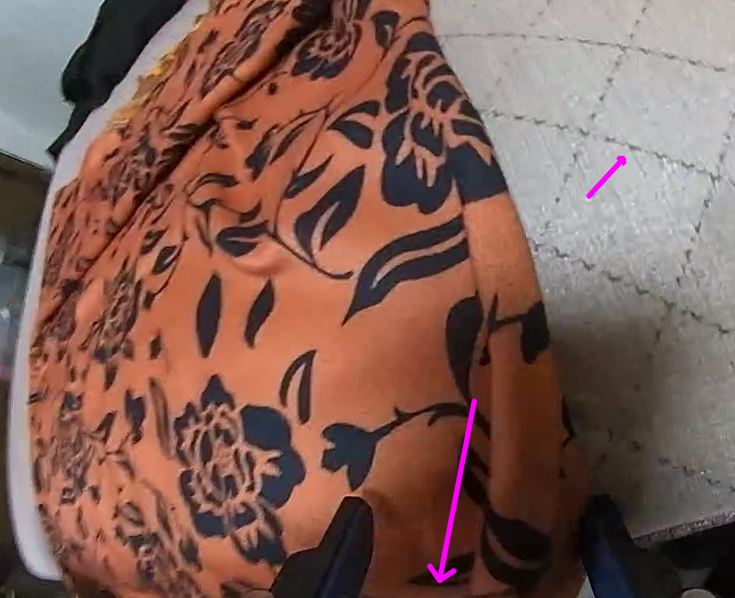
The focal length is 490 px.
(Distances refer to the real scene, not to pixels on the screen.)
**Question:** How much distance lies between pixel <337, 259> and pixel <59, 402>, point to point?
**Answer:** I get 0.296 metres.

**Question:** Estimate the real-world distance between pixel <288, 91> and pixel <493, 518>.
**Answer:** Approximately 0.198 metres.

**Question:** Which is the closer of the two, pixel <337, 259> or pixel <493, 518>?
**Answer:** Pixel <493, 518>, it seems.

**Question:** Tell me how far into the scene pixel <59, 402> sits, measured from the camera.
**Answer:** The depth is 0.315 metres.

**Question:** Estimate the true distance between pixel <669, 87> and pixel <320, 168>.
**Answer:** The distance is about 0.109 metres.

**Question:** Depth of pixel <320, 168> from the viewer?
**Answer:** Estimated at 0.161 metres.

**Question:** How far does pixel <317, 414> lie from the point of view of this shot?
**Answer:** 0.143 metres or so.

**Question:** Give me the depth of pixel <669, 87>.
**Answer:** I'd say 0.100 metres.

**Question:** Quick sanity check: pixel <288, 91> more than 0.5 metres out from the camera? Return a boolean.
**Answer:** false

